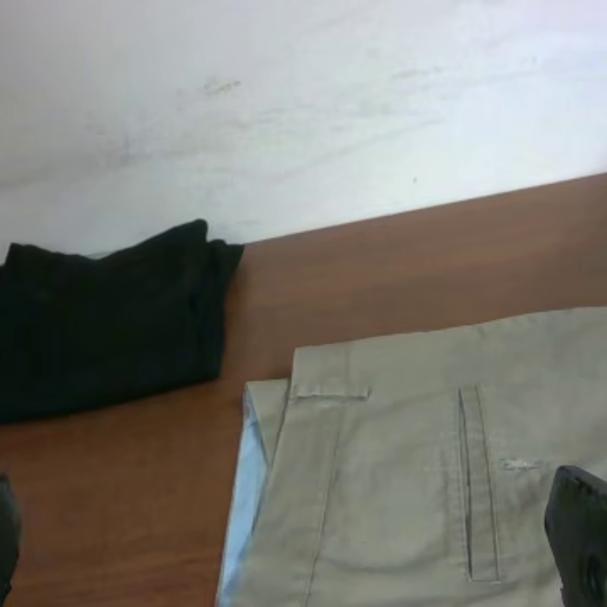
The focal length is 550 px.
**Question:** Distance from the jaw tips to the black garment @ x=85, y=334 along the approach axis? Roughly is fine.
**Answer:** 14 inches along the approach axis.

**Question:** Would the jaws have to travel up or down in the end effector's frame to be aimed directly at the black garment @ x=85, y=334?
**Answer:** It's down.

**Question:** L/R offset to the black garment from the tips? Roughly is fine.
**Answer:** For the black garment: 7 inches left.

